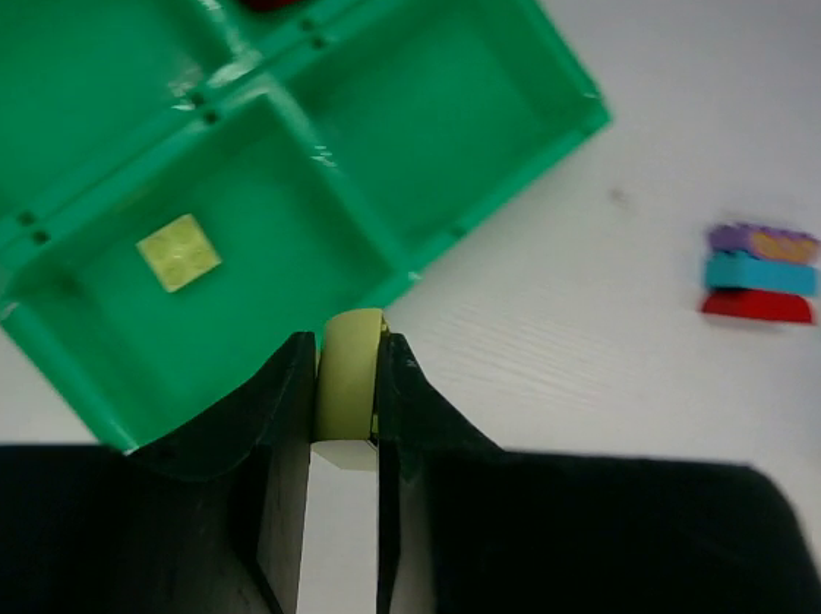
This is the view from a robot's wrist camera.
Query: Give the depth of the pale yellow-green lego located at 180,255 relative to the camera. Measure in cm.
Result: 30.3 centimeters
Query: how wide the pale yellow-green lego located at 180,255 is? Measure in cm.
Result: 3.2 centimeters
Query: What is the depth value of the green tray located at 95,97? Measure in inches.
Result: 12.3 inches
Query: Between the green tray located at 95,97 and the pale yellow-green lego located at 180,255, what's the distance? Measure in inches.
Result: 4.0 inches
